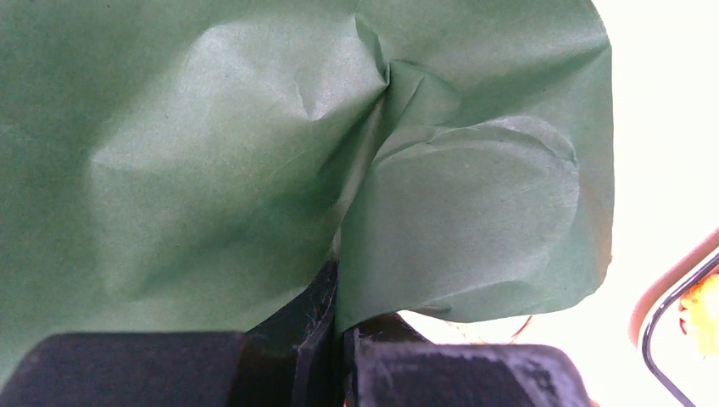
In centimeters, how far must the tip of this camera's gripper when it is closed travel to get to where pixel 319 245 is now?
6.0

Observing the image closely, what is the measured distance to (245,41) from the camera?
0.176m

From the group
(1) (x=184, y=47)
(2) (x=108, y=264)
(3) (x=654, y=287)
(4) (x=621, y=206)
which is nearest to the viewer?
(1) (x=184, y=47)

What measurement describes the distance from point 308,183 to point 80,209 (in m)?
0.121

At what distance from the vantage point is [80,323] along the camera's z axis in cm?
20.7

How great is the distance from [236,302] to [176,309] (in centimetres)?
3.4

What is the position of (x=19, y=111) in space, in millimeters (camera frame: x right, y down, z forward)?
(-167, -47, 175)

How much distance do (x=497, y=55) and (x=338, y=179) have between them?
0.333ft

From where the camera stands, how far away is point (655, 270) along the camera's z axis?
9.70 inches

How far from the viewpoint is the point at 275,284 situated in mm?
208

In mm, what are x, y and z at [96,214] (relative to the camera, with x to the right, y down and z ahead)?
(-143, 3, 192)

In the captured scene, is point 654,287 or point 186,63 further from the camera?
point 654,287

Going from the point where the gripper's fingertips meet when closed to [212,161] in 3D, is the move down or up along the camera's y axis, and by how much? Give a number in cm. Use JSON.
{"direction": "up", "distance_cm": 4.8}

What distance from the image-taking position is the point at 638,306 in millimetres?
254

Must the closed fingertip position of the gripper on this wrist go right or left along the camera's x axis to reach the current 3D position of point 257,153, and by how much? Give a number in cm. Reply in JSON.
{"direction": "left", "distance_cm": 4.8}

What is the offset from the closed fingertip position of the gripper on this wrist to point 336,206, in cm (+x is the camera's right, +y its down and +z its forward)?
(-0.9, -2.4, 5.6)

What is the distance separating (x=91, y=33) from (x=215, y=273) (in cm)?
13.3

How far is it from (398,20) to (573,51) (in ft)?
0.289

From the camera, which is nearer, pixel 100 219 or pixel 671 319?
pixel 100 219

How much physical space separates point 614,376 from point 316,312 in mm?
289

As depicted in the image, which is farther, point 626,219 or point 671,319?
point 671,319

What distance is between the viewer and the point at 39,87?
6.82 inches

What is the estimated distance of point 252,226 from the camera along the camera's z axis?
0.204 m

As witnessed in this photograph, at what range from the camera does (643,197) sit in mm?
229

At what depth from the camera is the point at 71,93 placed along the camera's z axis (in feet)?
0.581

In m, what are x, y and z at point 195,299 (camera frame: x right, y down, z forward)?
(-0.098, 0.053, 0.209)

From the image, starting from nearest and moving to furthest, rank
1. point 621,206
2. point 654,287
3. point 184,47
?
point 184,47 → point 621,206 → point 654,287
